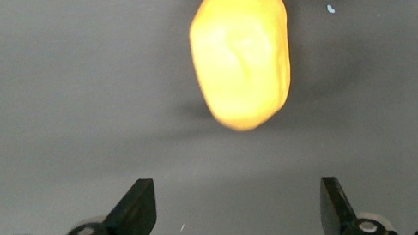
(1) Is the potato near (239, 51) within a radius of 15 centimetres around the gripper fingertips? (Y/N)
Solution: Y
